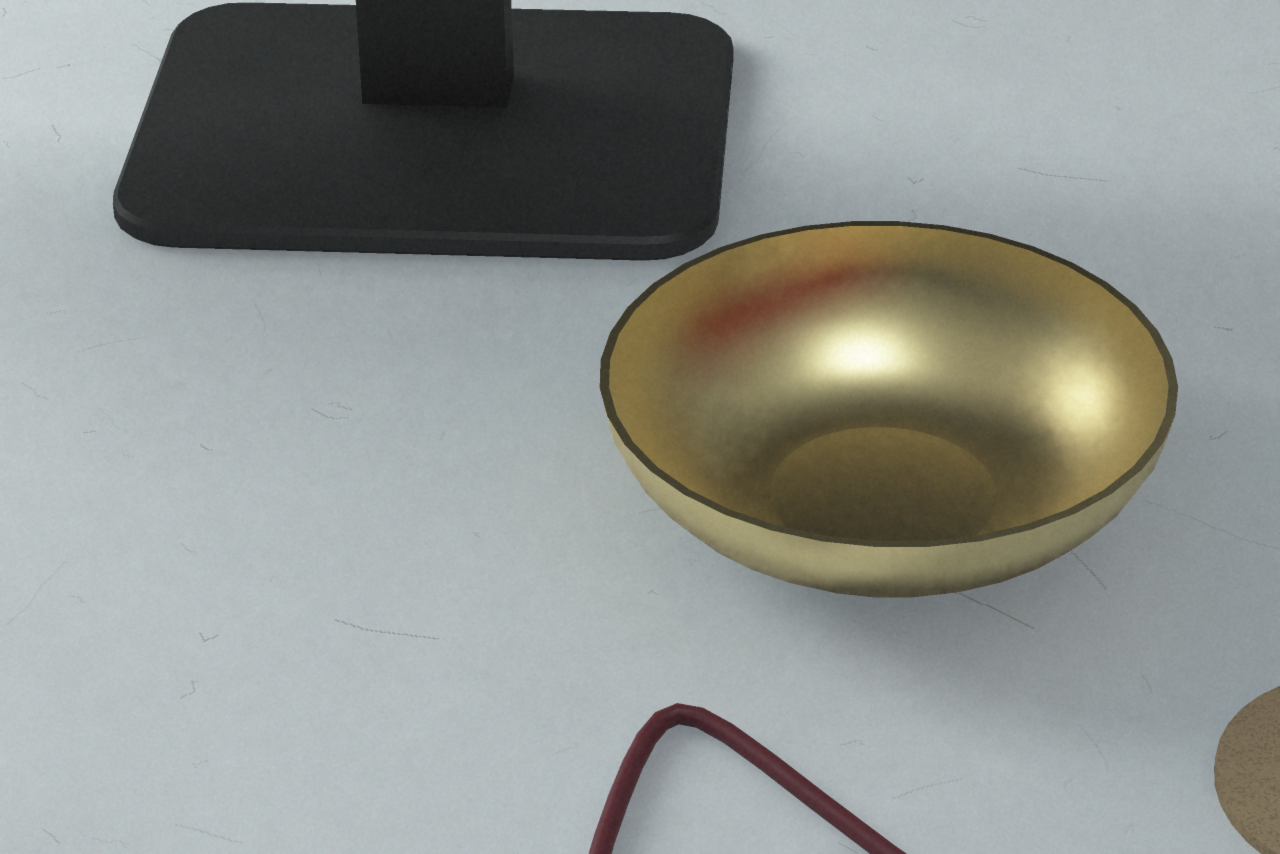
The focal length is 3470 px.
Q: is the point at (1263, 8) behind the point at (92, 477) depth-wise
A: Yes
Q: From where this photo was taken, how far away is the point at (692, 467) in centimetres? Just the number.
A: 111
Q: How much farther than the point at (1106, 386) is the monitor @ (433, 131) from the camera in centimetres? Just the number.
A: 17
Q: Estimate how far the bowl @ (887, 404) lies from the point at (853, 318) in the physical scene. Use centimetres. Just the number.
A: 3
